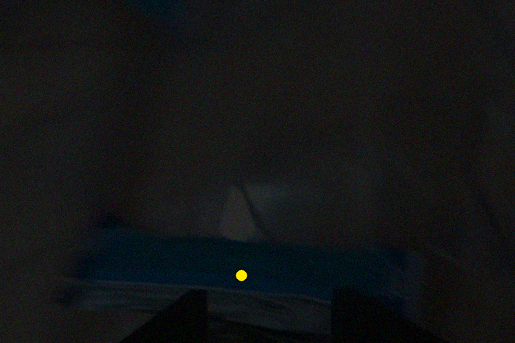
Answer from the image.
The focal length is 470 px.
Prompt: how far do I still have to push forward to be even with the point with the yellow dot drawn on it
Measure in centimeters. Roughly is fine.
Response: About 6 centimetres.

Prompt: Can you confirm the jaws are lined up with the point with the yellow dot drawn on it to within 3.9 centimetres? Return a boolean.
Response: True

